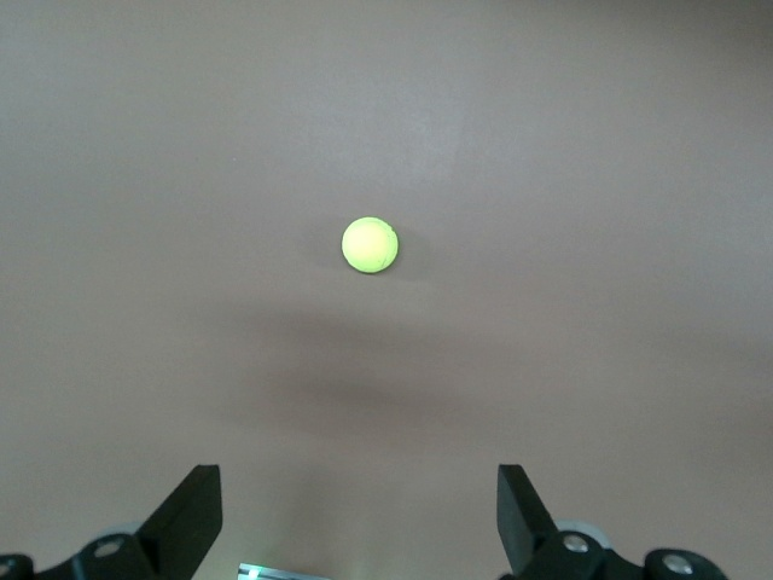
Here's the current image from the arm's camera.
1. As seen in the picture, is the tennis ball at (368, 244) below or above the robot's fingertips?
above
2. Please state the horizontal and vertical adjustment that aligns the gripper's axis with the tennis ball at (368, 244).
left 1.5 centimetres / up 8.7 centimetres
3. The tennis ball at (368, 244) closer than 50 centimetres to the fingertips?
yes
